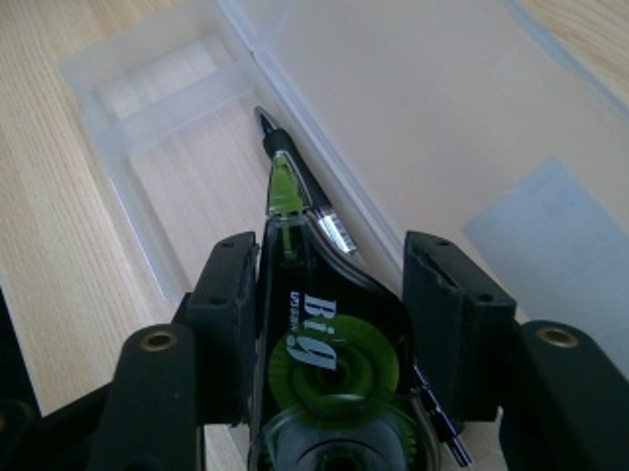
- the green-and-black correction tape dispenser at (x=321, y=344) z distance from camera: 8.6 centimetres
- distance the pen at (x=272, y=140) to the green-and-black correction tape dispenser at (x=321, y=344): 10.5 centimetres
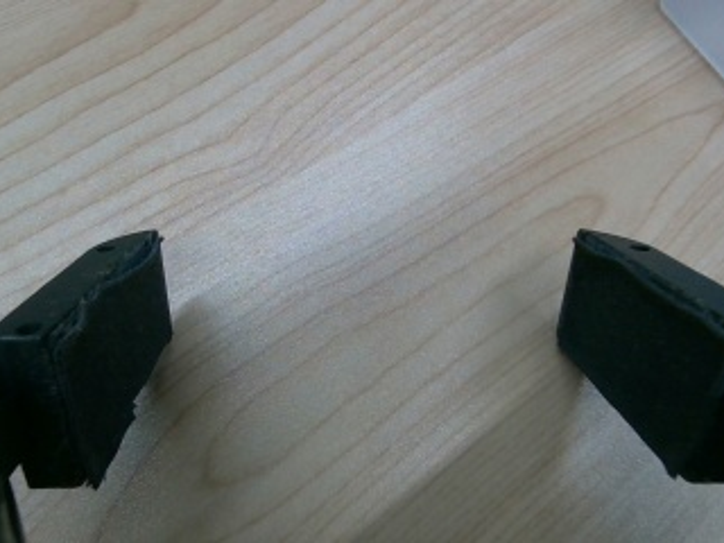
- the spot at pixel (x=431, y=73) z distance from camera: 13.1 centimetres
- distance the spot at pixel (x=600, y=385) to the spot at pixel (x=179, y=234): 8.9 centimetres
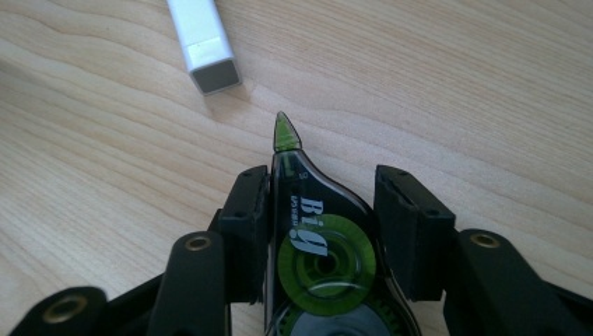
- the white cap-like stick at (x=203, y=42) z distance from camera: 12.3 centimetres
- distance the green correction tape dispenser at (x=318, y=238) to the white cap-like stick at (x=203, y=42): 9.2 centimetres
